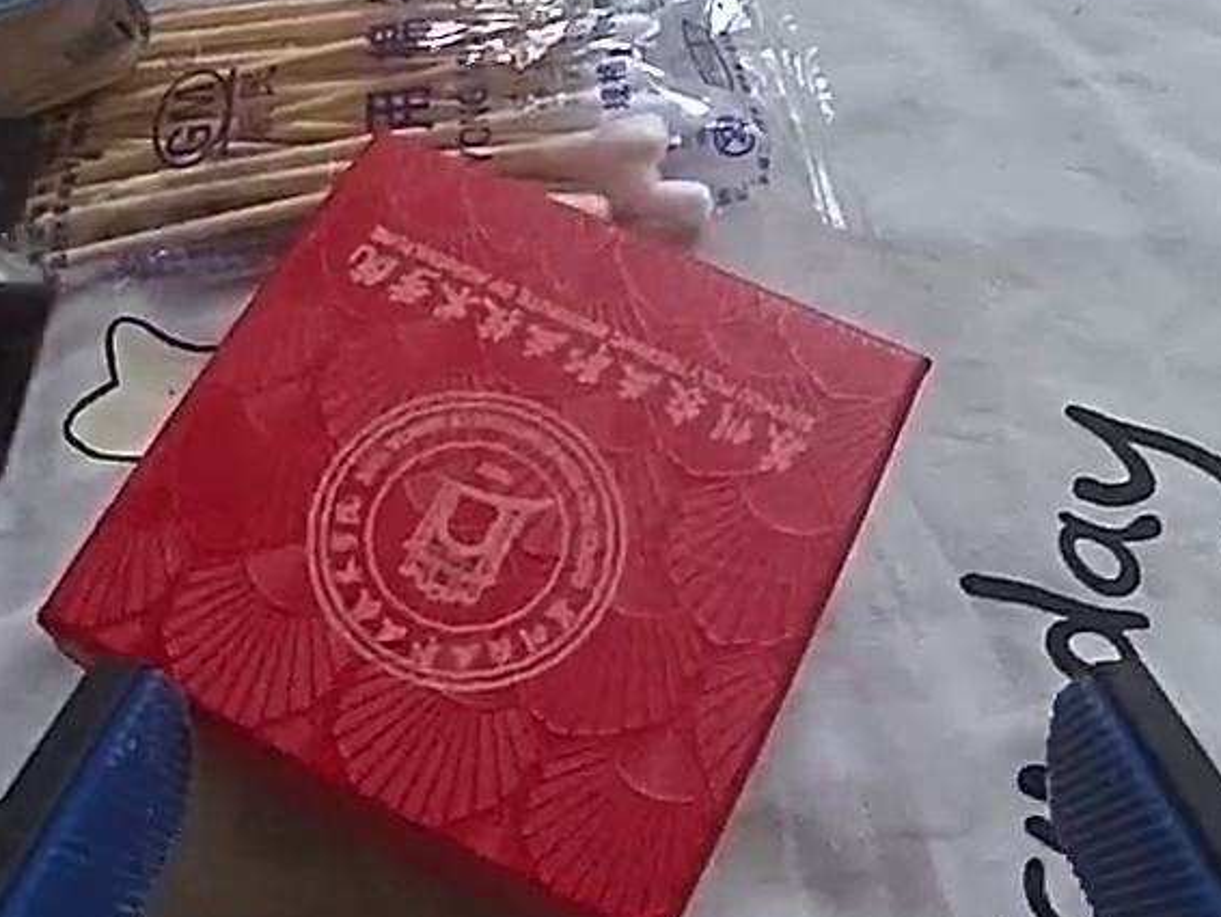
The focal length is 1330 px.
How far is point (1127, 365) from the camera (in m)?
0.185
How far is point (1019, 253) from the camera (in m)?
0.193
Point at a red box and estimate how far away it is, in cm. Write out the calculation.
Location: (499, 521)
Edges: (207, 367), (794, 670)
Apparent span = √((794 - 207)² + (670 - 367)²) = 661 px
Physical span ≈ 6.8 cm
Distance = focal length × physical span / apparent span = 1330 × 6.8 / 661 = 13.7 cm
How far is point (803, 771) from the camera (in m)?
0.153
